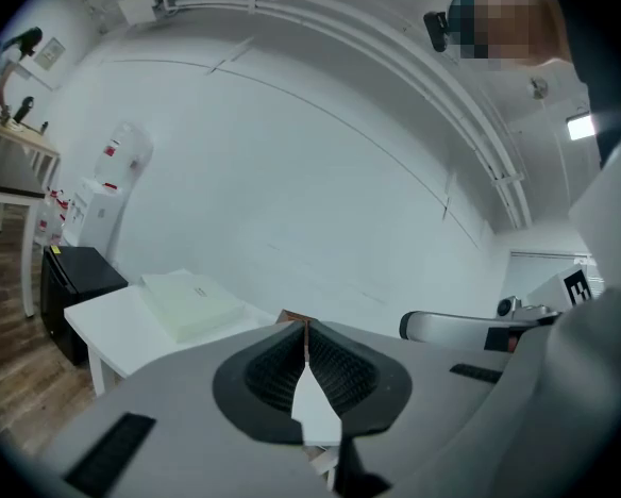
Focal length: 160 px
(1) Is distance camera to the surface at (x=340, y=302) smaller than 100 inches? Write 1 for yes and 0 for no.
Solution: 1
(2) In this image, is the surface at (x=284, y=176) over 18 inches away from the camera? Write 1 for yes and 0 for no.
Solution: 1
(3) How far from the camera would you say the surface at (x=266, y=300) is? Round it.
Solution: About 38 inches
(4) Estimate the camera's range to the surface at (x=383, y=293). Round it.
Solution: About 45 inches
(5) Where along the depth axis is the surface at (x=359, y=248), counting from the camera? Round it.
Solution: About 43 inches
(6) How far into the scene is the surface at (x=208, y=280), counting from the camera? Round it.
Solution: About 24 inches
(7) Depth reading at the surface at (x=235, y=118)? Round it.
Solution: About 34 inches
(8) Estimate how far the surface at (x=235, y=118) lies from the surface at (x=266, y=300) in the physical scene. Round it.
Solution: About 50 inches
